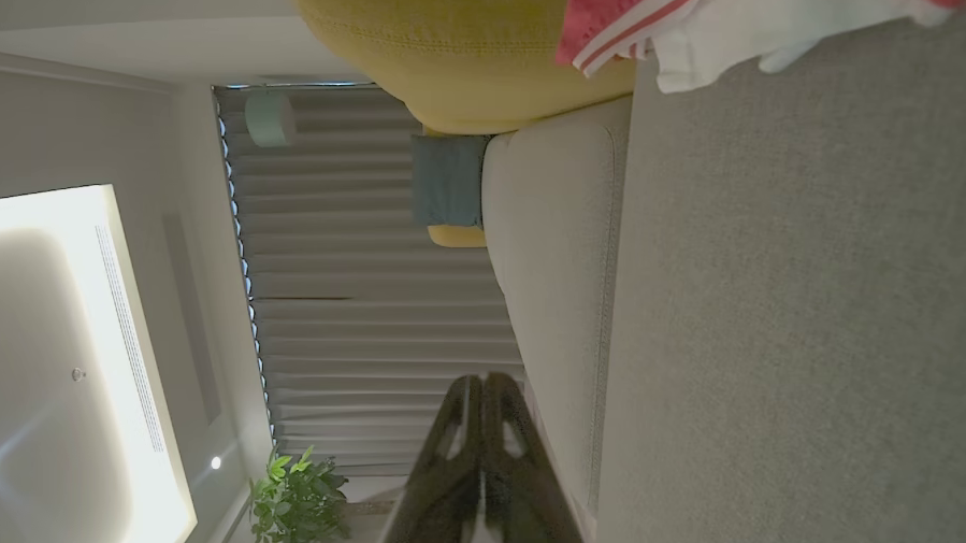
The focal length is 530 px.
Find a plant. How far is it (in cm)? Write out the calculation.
Location: (299, 498)
Edge pixels: (267, 469), (327, 540)
Size in the image = sqrt((327 - 267)**2 + (540 - 469)**2) = 93 px
True size ~ 66.0 cm
Depth = focal length * true size / size in the image = 530 * 66.0 / 93 = 376.1 cm
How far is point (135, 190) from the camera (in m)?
3.10
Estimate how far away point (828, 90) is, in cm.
16.4
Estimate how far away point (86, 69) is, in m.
2.52
